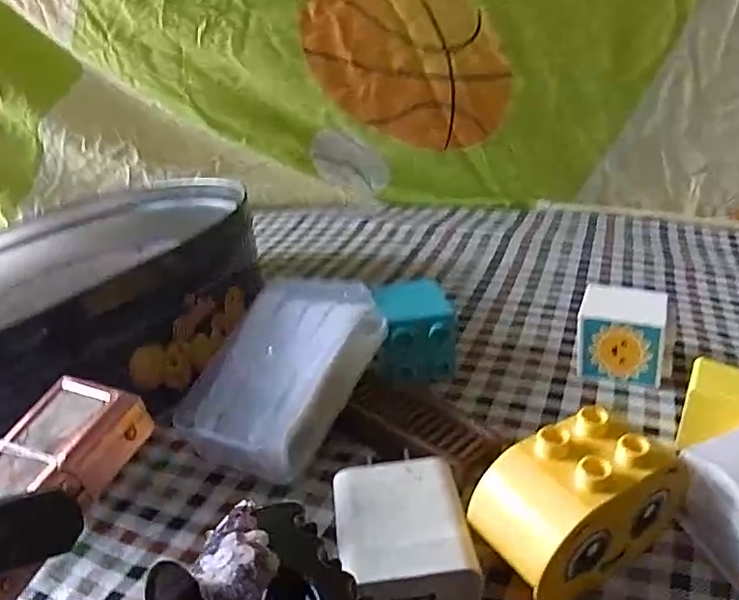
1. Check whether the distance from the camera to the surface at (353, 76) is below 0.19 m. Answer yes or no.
No
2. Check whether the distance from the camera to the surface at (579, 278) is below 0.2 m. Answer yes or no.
No
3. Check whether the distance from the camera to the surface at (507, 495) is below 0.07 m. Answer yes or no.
No
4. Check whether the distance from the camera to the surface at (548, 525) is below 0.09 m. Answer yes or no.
No
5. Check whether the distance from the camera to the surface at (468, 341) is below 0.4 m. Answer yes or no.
Yes
